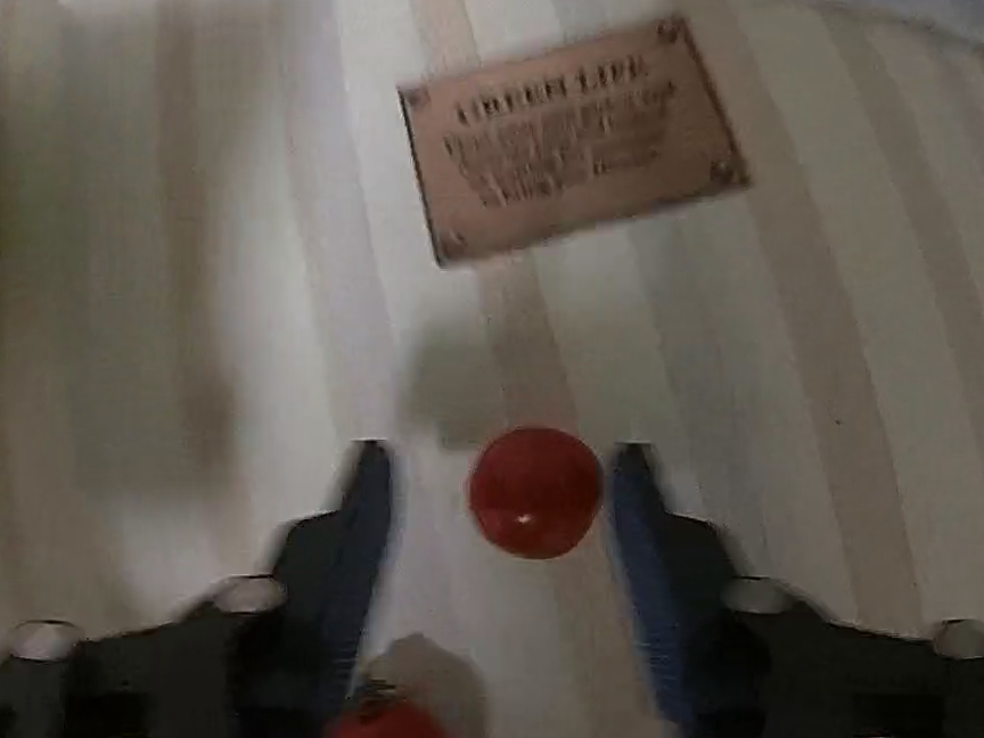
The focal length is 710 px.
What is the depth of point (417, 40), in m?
0.17
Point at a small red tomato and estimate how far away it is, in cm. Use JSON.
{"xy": [534, 491], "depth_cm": 12.7}
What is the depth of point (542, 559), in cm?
14.4
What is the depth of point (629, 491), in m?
0.10
